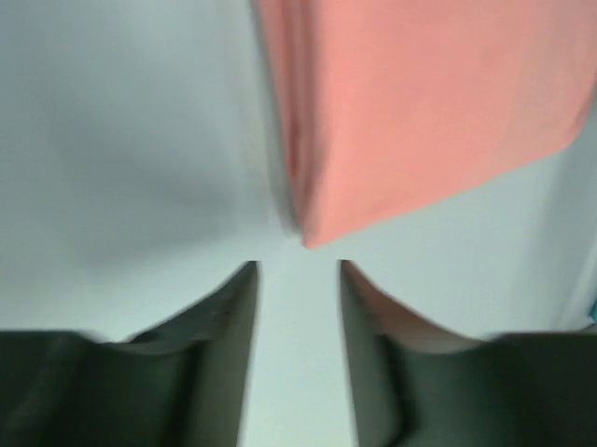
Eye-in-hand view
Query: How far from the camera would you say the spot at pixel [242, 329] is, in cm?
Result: 10.5 cm
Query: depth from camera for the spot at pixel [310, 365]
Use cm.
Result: 23.2 cm
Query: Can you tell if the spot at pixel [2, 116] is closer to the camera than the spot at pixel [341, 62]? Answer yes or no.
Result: yes
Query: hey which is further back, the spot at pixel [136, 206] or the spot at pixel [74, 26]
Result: the spot at pixel [136, 206]
